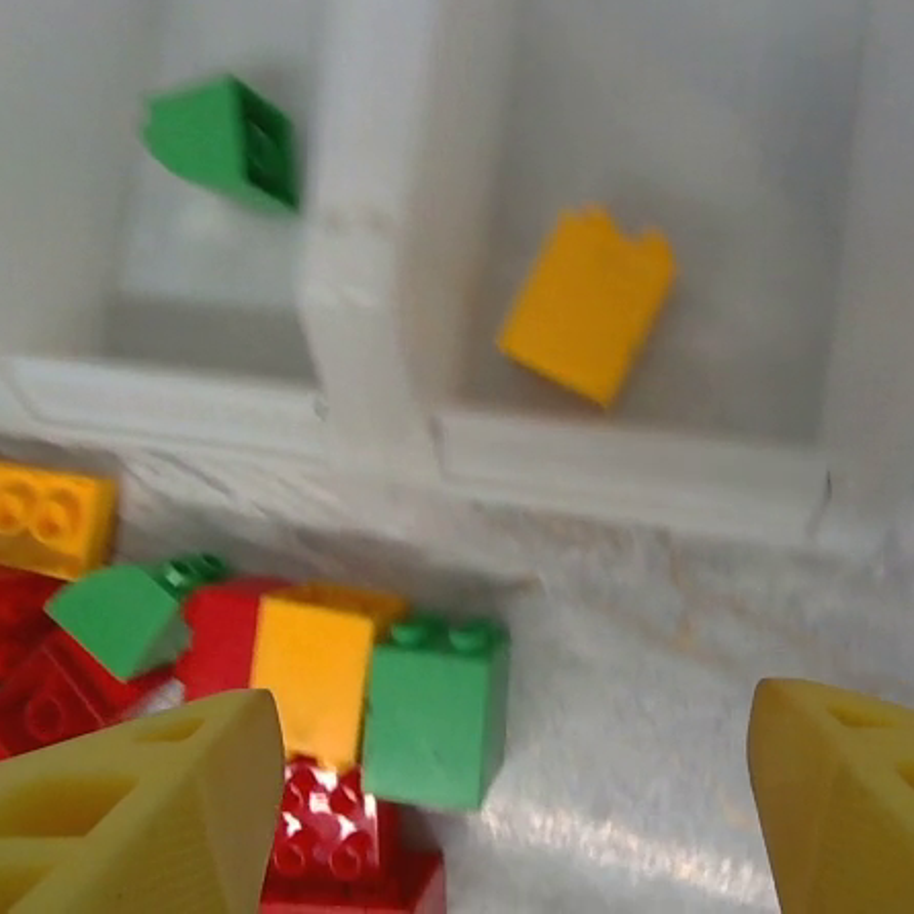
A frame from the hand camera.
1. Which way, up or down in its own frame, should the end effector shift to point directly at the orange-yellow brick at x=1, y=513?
down
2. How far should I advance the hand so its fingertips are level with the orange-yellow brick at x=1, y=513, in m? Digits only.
0.147
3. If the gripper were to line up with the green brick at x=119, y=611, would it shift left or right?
left
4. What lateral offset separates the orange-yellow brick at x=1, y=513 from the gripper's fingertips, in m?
left by 0.162
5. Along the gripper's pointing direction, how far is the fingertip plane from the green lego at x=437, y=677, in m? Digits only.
0.087
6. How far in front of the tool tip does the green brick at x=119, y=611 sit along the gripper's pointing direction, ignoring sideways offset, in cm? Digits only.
10.8
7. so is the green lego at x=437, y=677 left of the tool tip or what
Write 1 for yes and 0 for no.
1
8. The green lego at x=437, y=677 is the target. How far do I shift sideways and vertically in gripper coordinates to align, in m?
left by 0.018; down by 0.073
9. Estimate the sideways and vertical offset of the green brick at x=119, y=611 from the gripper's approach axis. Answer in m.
left by 0.108; down by 0.069
